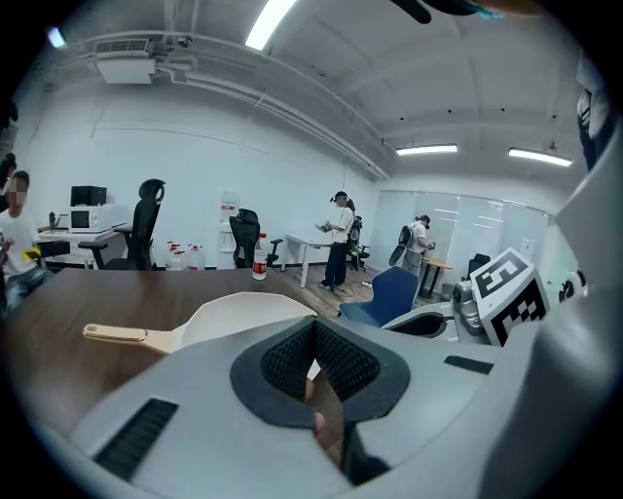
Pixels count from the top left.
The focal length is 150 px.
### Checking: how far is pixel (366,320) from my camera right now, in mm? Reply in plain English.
The depth of pixel (366,320) is 1102 mm.

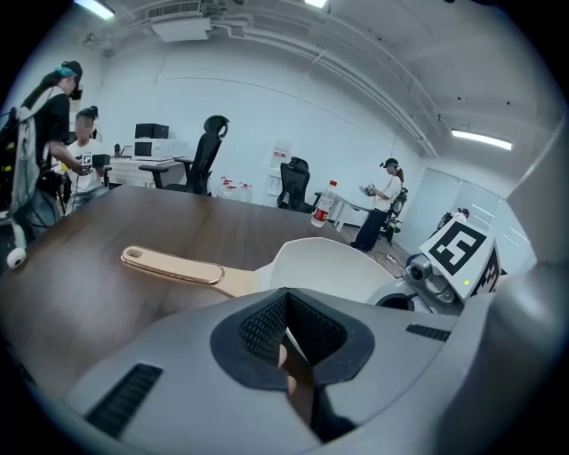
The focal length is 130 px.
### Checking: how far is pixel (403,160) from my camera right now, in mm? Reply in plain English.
The depth of pixel (403,160) is 2918 mm.

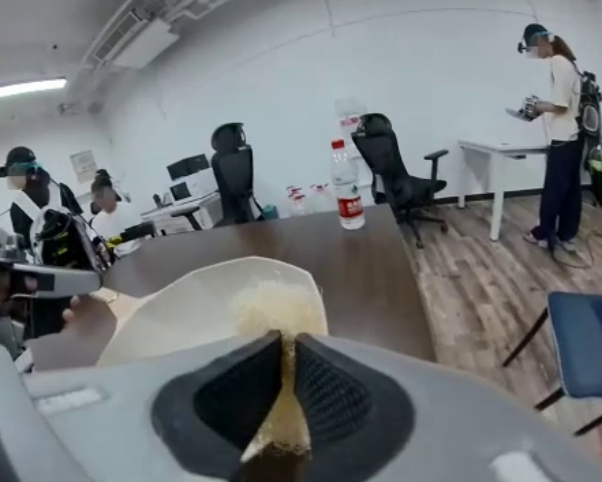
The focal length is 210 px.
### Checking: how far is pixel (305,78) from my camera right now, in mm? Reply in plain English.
The depth of pixel (305,78) is 1991 mm.

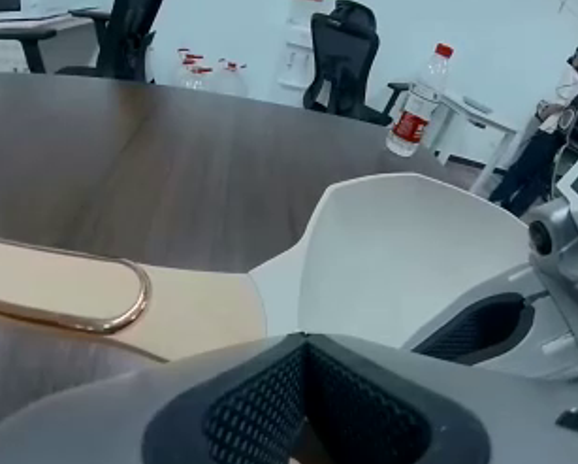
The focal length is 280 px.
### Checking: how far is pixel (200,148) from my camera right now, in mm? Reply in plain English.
The depth of pixel (200,148) is 384 mm.

